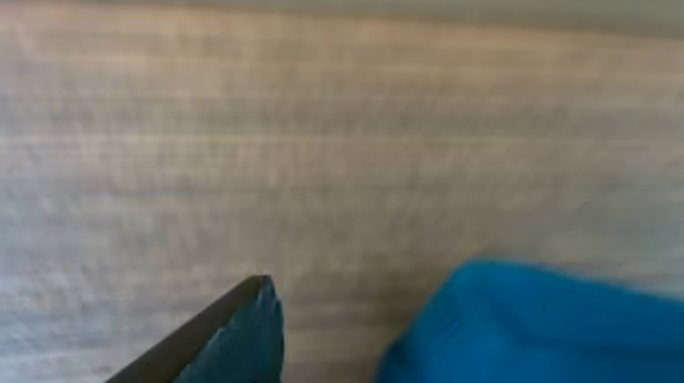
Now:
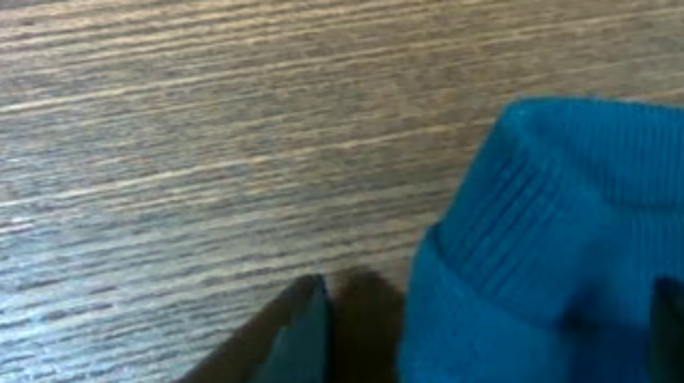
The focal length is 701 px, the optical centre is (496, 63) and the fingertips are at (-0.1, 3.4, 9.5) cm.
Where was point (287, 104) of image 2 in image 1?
[293, 232]
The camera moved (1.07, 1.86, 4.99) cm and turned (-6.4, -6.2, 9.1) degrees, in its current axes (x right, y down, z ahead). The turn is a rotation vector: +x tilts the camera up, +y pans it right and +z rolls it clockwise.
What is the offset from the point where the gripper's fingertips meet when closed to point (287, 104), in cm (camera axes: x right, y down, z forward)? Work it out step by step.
In image 1: (293, 232)
Lens distortion: small
With the camera's turn undone = (293, 232) rotated by (6.4, 6.2, -9.1) degrees = (398, 171)
Parallax in x = 398 - 287 = 111 px
Pixels from centre = 398 - 496 = -98 px
Depth = (focal length * move right - pixels from centre * move ahead) / parallax = (701 * 1.07 - (-98) * 4.99) / 111 = (750.07 - (-489.02)) / 111 = 1239.09 / 111 = 11.2 cm
Right of the camera = (x - centre x) * depth / focal length = (287 - 496) * 11.2 / 701 = -3.3 cm
Down from the camera = (y - centre y) * depth / focal length = (104 - 63) * 11.2 / 701 = 0.7 cm
Offset = (right, down, depth) - fingertips = (-3.3, 0.7, 11.2) - (-0.1, 3.4, 9.5) = (-3.2, -2.7, 1.7) cm
Between the fingers? no
